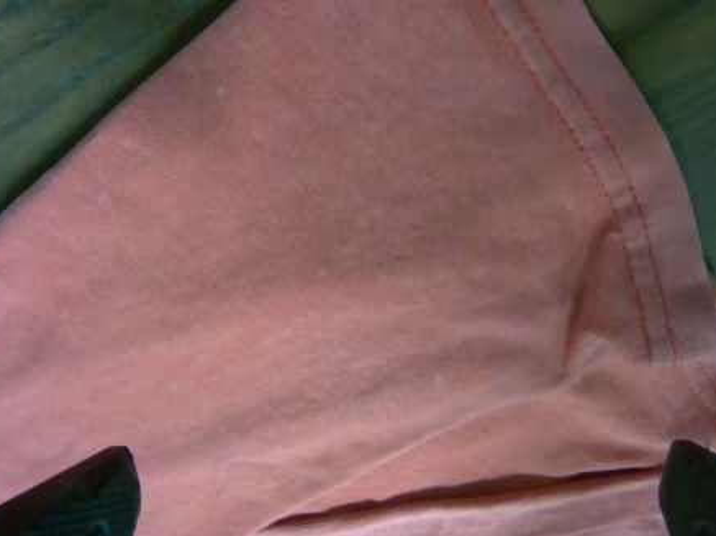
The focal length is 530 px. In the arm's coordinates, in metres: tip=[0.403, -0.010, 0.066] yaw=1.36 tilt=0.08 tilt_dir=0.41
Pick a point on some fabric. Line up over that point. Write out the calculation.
Fabric: pixel (343, 287)
Where the gripper would land: (384, 286)
Gap right in the image ~ -0.012 m
Gap up in the image ~ -0.001 m
Image right, in the arm's axes = (cos(yaw), sin(yaw)) = (cos(1.36), sin(1.36)) = (0.209, 0.978)
Image up, in the arm's axes = (-sin(yaw), cos(yaw)) = (-0.978, 0.209)
Move = gap right * image right + gap up * image up = -0.012 * (0.209, 0.978) + (-0.001) * (-0.978, 0.209) = (-0.002, -0.012) m
Target = tip + move = (0.403, -0.010) + (-0.002, -0.012) = (0.401, -0.022) m
Distance to move = sqrt((-0.002)**2 + (-0.012)**2) = 0.012 m
Lined up already (within 0.02 m)? 0.012 < 0.02, so yes
